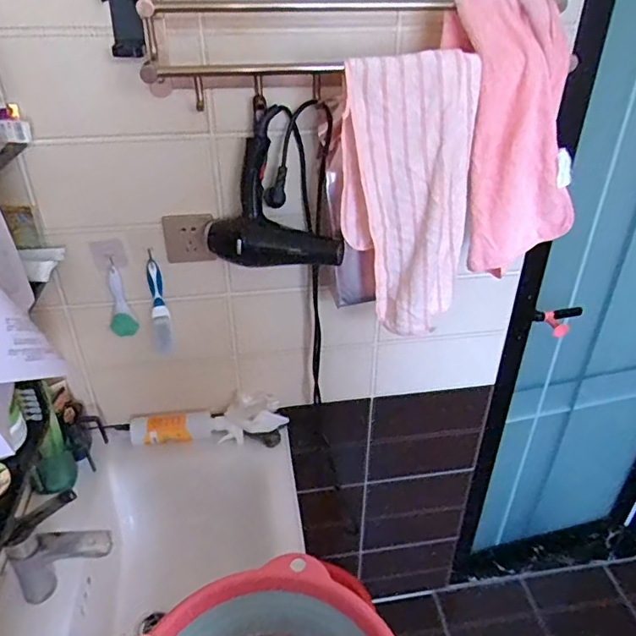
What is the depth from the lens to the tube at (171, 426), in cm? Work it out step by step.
Edge pixels: (129, 431), (213, 424)
Actual size across the line of sight ≈ 17.9 cm
Apparent size = √((213 − 129)² + (431 − 424)²) = 84 px
Focal length ≈ 530 px
Depth = focal length × actual size / apparent size = 530 × 17.9 / 84 = 112.9 cm
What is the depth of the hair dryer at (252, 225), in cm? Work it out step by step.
Edge pixels: (274, 105), (274, 266)
Actual size across the line of sight ≈ 26.6 cm
Apparent size = 266 − 105 = 161 px
Depth = focal length × actual size / apparent size = 530 × 26.6 / 161 = 87.6 cm
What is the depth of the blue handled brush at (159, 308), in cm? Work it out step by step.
Edge pixels: (150, 252), (164, 353)
Actual size across the line of sight ≈ 19.3 cm
Apparent size = √((164 − 150)² + (353 − 252)²) = 102 px
Depth = focal length × actual size / apparent size = 530 × 19.3 / 102 = 100.3 cm
